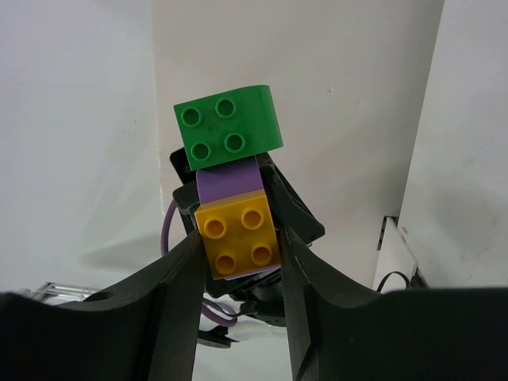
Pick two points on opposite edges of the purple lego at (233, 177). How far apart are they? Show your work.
Actual span ≈ 3.0 cm
Edge pixels: (196, 187), (259, 172)
Span in the image = √((259 - 196)² + (187 - 172)²) = 65 px
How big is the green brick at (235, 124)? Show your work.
Actual span ≈ 4.4 cm
Edge pixels: (183, 138), (274, 114)
Span in the image = √((274 - 183)² + (138 - 114)²) = 94 px
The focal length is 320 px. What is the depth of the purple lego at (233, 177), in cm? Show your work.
Depth = focal length × actual span / span in the image = 320 × 3.0 / 65 = 14.8 cm
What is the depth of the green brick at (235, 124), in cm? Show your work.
Depth = focal length × actual span / span in the image = 320 × 4.4 / 94 = 15.0 cm
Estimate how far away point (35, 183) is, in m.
0.847
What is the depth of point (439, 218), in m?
0.478
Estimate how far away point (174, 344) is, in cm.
8.1
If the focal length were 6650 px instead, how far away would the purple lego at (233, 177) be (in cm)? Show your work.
Depth = focal length × actual span / span in the image = 6650 × 3.0 / 65 = 306.9 cm
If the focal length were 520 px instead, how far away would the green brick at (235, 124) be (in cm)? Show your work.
Depth = focal length × actual span / span in the image = 520 × 4.4 / 94 = 24.3 cm
